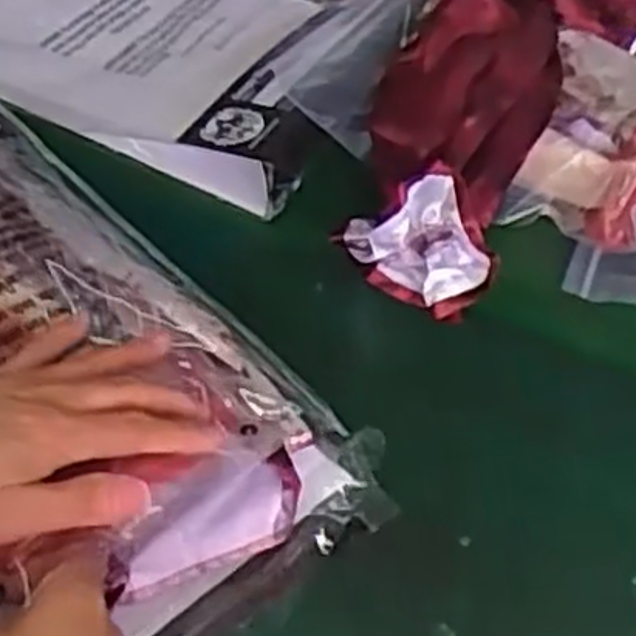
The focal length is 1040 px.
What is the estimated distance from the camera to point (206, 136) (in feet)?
2.527

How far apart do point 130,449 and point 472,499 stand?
0.717ft

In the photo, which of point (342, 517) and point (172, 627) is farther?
point (342, 517)

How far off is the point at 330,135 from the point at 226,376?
27.2 cm

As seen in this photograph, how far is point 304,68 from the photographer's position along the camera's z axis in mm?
793

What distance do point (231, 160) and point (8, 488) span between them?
36.0cm

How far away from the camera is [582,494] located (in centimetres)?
62.5

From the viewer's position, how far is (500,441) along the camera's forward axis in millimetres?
654

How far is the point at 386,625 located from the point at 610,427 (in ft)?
0.681

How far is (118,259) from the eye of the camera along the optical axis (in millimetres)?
635

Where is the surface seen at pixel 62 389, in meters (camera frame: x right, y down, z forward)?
(-0.125, 0.035, 0.503)

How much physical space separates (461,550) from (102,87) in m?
0.496

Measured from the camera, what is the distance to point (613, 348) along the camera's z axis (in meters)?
0.717

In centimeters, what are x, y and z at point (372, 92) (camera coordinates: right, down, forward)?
(4.3, -18.1, 83.8)

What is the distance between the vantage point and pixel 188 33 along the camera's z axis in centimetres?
90.2

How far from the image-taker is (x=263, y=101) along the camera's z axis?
0.791 meters

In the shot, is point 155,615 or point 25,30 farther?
point 25,30

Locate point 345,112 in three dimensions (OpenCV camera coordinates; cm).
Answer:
(2.2, -16.2, 82.0)

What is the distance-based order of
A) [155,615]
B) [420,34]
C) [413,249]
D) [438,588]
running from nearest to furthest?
1. [155,615]
2. [438,588]
3. [413,249]
4. [420,34]

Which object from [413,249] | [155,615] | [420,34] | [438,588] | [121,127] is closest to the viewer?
[155,615]

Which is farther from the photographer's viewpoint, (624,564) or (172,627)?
(624,564)

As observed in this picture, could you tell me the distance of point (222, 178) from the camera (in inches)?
30.35

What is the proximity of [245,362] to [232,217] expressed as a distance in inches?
8.58
